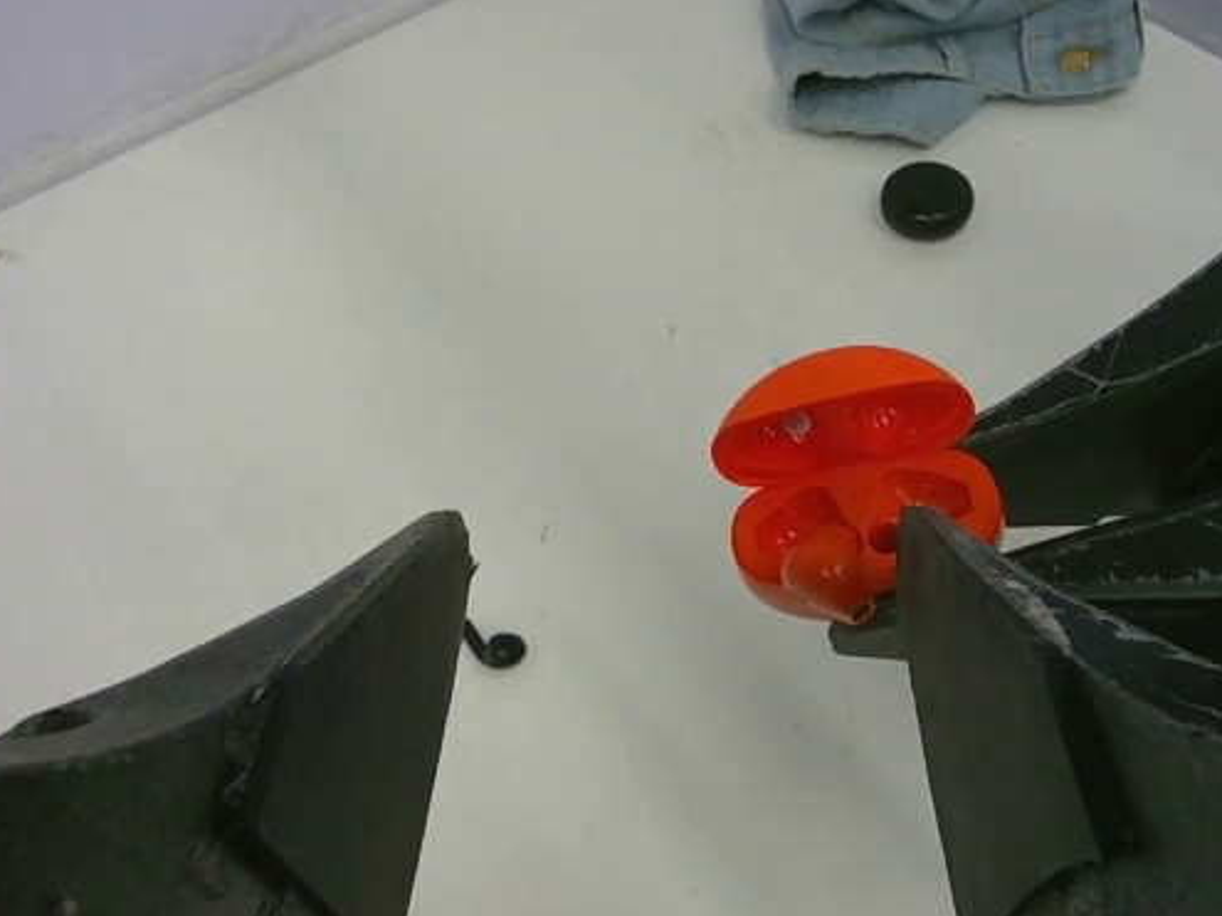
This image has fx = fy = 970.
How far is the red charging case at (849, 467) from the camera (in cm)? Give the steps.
Physical size ≈ 4.3 cm
Edge pixels: (817, 354), (886, 592)
Apparent size = √((886 − 817)² + (592 − 354)²) = 248 px
Depth = focal length × physical size / apparent size = 970 × 4.3 / 248 = 16.8 cm
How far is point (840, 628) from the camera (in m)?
0.18
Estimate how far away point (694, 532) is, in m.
0.42
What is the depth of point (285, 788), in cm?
8.1
